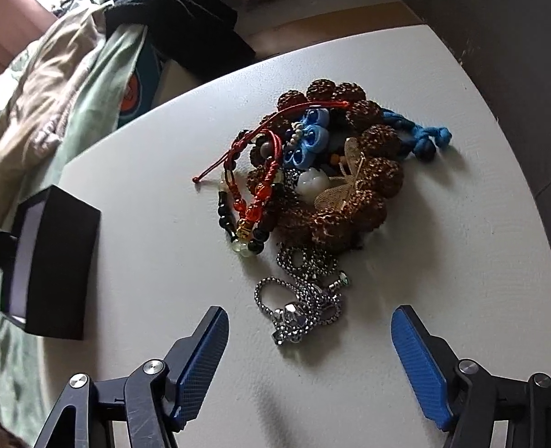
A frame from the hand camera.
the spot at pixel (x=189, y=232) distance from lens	0.17 metres.
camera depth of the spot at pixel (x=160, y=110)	0.24 metres.
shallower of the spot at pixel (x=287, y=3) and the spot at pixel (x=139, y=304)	The spot at pixel (x=139, y=304).
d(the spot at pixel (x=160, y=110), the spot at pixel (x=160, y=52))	0.56 metres.
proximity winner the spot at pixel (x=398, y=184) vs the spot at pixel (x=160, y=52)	The spot at pixel (x=398, y=184).
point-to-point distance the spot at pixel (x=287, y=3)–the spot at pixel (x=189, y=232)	1.38 metres.
